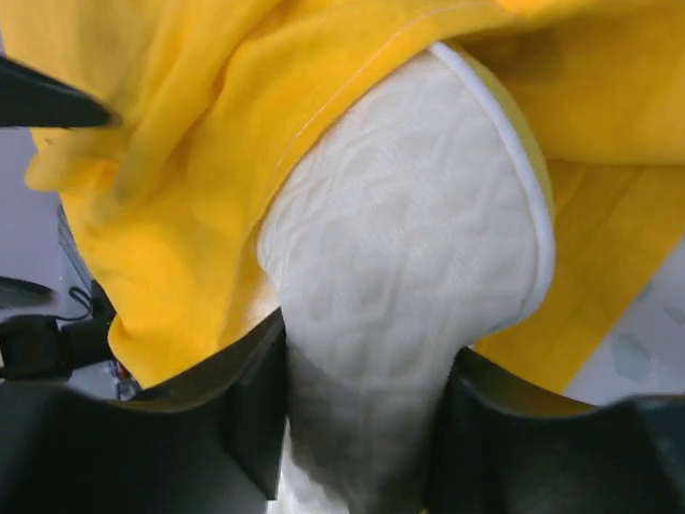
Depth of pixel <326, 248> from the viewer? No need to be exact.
11 centimeters

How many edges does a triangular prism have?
A triangular prism has nine edges.

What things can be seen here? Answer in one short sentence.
There is a white quilted fabric item, yellow cloth, dark gripper fingers, a pale spotted surface, and some black equipment on the left.

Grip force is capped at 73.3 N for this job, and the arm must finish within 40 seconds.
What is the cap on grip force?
73.3 N

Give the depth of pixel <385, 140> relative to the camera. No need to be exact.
10 centimeters

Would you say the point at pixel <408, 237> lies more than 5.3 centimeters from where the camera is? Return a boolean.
true

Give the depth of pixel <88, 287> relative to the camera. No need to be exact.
70 centimeters

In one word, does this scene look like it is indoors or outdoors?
Indoors

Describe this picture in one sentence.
A dark gripper is closed around a white quilted fabric item with a smooth white edge, with bright yellow cloth around it.

